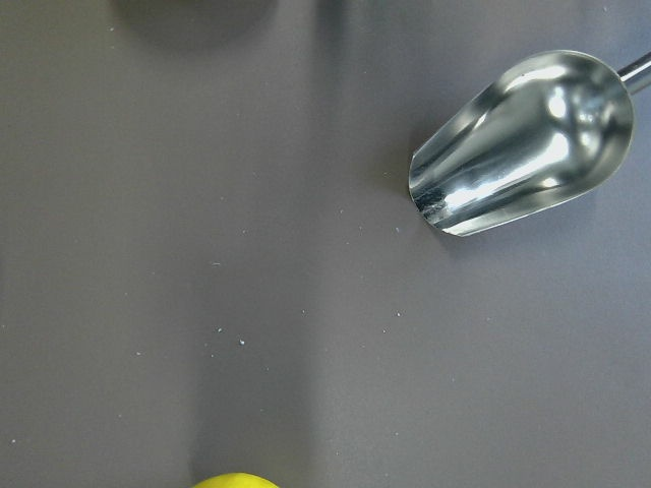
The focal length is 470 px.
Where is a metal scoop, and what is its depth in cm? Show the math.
Location: (545, 134)
Edge pixels: (508, 70), (563, 201)
Size in pixels = sqrt((563 - 508)**2 + (201 - 70)**2) = 142 px
True size ~ 9.5 cm
Depth = focal length * true size / size in pixels = 470 * 9.5 / 142 = 31.4 cm
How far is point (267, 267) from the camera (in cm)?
34.9
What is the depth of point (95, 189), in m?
0.36
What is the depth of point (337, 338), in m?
0.34
